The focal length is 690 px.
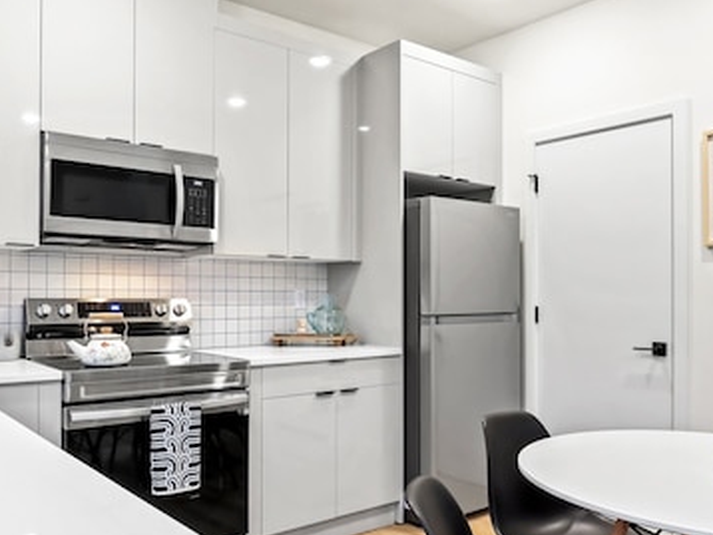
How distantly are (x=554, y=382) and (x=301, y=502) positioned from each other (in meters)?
1.52

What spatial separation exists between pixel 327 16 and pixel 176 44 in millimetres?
1113

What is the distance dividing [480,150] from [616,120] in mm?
758

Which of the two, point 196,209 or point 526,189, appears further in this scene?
point 526,189

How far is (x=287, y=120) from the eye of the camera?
3.50 meters

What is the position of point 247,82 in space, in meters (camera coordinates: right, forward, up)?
(-0.53, 3.34, 0.89)

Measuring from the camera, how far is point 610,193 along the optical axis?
348 centimetres

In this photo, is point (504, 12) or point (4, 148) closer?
point (4, 148)

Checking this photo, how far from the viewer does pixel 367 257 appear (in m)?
3.73

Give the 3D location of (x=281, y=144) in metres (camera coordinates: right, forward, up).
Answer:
(-0.38, 3.47, 0.62)

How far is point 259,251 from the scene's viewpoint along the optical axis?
133 inches

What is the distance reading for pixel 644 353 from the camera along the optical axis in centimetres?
332

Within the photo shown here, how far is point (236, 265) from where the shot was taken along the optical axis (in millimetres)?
3645

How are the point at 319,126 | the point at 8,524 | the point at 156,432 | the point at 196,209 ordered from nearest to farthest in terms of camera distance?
the point at 8,524 < the point at 156,432 < the point at 196,209 < the point at 319,126

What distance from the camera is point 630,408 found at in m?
3.37

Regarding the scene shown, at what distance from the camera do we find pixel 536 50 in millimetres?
3920

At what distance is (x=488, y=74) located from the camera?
157 inches

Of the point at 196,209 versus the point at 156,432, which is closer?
the point at 156,432

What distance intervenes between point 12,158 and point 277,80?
1331 mm

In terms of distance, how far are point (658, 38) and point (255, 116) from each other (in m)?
1.98

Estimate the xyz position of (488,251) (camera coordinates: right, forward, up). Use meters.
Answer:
(0.71, 3.72, 0.08)

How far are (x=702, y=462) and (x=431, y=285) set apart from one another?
181 centimetres

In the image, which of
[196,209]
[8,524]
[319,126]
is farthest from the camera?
[319,126]
